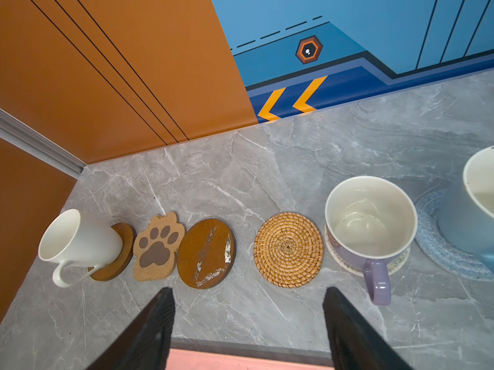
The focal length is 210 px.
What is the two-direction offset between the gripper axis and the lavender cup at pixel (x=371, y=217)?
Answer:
Right 6.6 in, down 3.4 in.
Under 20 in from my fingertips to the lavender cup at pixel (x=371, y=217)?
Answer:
Yes.
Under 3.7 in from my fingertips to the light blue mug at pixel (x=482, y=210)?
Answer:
No.
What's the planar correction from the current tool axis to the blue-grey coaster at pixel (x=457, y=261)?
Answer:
Right 9.6 in, down 4.1 in.
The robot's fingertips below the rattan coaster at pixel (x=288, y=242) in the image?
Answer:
Yes.
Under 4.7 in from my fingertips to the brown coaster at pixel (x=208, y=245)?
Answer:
No.
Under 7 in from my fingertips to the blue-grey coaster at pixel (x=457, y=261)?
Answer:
No.
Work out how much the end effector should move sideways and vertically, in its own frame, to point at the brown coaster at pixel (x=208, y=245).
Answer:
Left 2.8 in, down 6.7 in.
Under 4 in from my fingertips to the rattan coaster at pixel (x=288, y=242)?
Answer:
No.
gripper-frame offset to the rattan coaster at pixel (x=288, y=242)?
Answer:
Right 2.4 in, down 5.5 in, forward 7.3 in.
